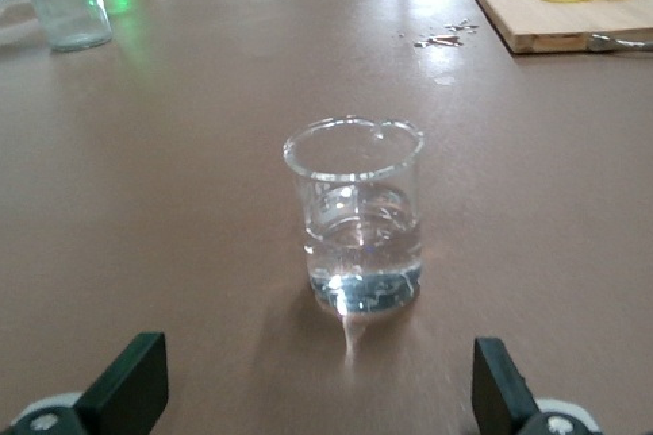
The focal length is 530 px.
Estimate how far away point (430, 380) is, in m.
0.161
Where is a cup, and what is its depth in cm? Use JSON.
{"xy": [360, 266], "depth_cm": 20.1}
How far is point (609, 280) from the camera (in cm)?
19.4
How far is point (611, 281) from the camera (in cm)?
19.3
